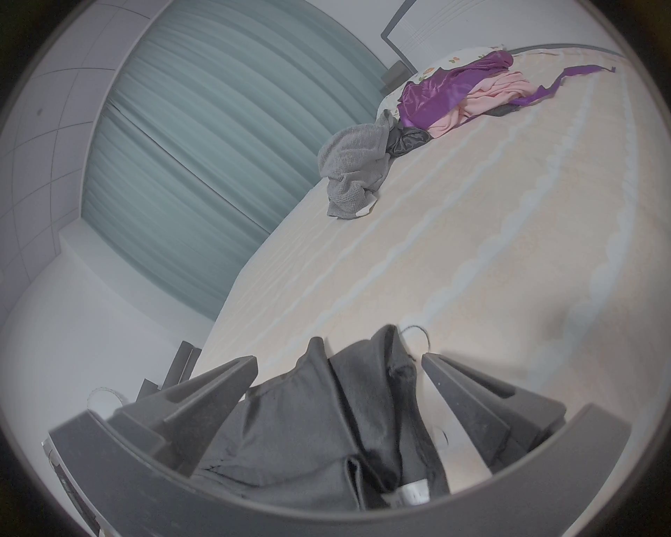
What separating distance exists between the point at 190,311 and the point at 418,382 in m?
2.779

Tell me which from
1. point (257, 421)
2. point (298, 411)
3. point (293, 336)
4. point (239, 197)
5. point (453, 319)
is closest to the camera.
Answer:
point (453, 319)

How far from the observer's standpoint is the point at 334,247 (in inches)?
11.81

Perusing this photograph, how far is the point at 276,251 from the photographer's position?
0.664m

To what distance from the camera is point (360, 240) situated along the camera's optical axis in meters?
0.251

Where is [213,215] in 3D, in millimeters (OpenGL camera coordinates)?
(-1106, 485, -1432)

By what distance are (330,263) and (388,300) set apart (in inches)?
5.44

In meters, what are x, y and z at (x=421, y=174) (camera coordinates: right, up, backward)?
(0.128, 0.139, -0.233)

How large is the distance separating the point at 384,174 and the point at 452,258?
273mm

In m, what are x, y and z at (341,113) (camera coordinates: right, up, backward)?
(0.050, 1.159, -1.101)

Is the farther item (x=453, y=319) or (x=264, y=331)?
(x=264, y=331)

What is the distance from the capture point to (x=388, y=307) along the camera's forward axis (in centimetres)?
14.9

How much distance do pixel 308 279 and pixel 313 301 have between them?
62 mm

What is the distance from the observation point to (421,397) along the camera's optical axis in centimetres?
8.9

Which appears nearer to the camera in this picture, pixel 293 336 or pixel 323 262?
pixel 293 336

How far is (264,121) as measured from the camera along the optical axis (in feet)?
3.498

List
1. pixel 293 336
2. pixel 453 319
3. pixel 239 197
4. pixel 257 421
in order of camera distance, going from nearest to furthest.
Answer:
pixel 453 319, pixel 257 421, pixel 293 336, pixel 239 197

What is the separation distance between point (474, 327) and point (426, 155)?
0.291 metres

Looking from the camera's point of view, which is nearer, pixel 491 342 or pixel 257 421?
pixel 491 342

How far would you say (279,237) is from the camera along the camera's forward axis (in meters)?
0.837

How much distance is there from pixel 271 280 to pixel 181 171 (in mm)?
1601

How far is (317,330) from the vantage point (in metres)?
0.201

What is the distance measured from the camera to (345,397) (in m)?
0.112
